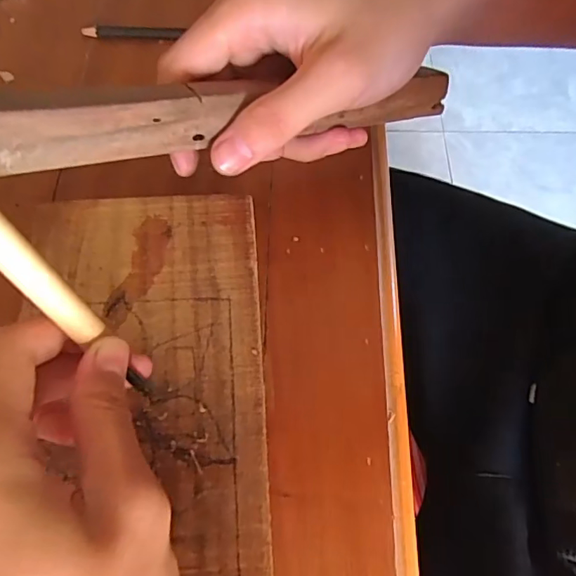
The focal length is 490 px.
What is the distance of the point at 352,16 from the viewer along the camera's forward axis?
0.629ft

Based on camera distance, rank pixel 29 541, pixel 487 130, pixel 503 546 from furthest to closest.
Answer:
pixel 487 130 → pixel 503 546 → pixel 29 541

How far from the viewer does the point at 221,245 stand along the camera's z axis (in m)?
0.25

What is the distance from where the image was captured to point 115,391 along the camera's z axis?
0.17 m

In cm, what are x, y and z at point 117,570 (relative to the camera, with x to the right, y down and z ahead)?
(-4.4, 7.2, 13.0)

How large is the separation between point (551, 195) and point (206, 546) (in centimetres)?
117.1

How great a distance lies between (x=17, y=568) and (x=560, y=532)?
0.34m

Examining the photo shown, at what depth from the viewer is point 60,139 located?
17.0cm

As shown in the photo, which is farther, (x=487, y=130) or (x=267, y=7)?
(x=487, y=130)

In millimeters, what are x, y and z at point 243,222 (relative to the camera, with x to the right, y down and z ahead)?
(-23, -34, 255)

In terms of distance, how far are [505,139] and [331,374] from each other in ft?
3.81

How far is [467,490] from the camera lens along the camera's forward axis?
366 mm

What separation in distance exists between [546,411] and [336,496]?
191 millimetres

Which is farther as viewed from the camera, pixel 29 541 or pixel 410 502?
pixel 410 502

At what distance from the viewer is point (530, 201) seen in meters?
1.13

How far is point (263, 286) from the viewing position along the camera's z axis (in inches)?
11.17

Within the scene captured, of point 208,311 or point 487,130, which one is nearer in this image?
point 208,311

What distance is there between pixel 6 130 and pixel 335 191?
0.19m

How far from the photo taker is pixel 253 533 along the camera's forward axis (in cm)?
20.3

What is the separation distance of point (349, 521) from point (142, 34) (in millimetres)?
342

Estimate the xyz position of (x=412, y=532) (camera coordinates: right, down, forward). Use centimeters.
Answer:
(6.1, 11.9, 24.7)

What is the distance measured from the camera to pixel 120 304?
23.6cm

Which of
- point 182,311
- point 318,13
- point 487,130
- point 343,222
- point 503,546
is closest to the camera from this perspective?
point 318,13
